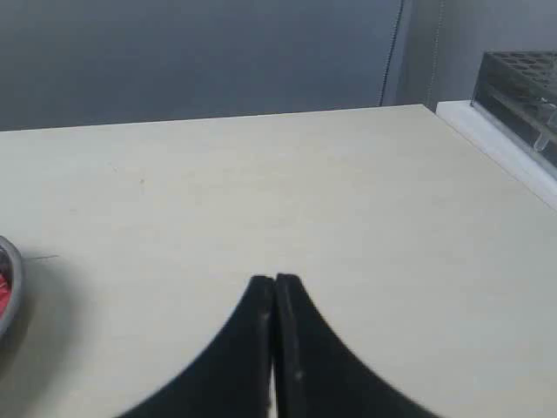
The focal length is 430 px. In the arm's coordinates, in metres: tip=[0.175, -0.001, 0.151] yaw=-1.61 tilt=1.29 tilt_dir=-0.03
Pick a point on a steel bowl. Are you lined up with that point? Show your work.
Steel bowl: at (16, 274)
Spot straight below the gripper: below the image
Error right in the image ~ -0.194 m
Error up in the image ~ 0.145 m
Image right, in the arm's axes = (cos(yaw), sin(yaw)) = (cos(-1.61), sin(-1.61)) = (-0.039, -0.999)
Image up, in the arm's axes = (-sin(yaw), cos(yaw)) = (0.999, -0.039)
Move = error right * image right + error up * image up = -0.194 * (-0.039, -0.999) + 0.145 * (0.999, -0.039) = (0.152, 0.188) m
New position = tip + move = (0.175, -0.001) + (0.152, 0.188) = (0.327, 0.187) m
Distance to move = sqrt(0.152**2 + 0.188**2) = 0.242 m
Lined up (within 0.02 m)? 0.242 >= 0.02, so no
